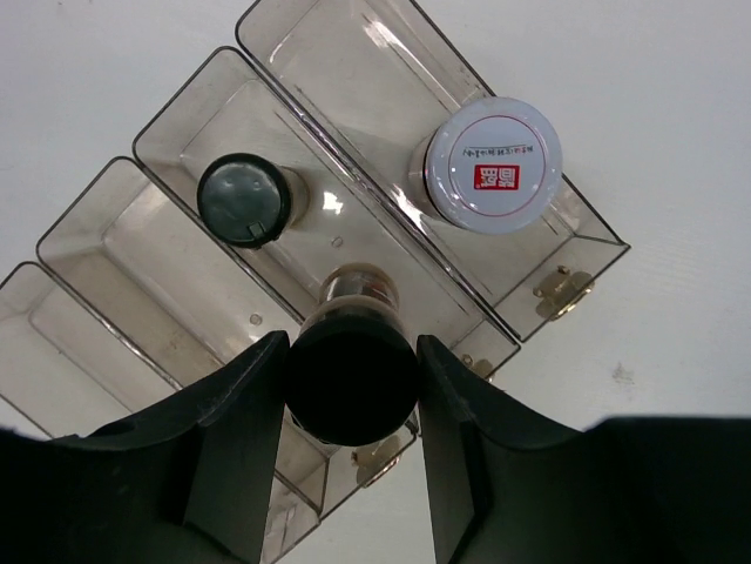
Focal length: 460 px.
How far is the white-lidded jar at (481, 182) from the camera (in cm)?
19.8
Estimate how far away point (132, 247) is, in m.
0.305
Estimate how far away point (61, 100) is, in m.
0.287
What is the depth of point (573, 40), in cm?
28.3
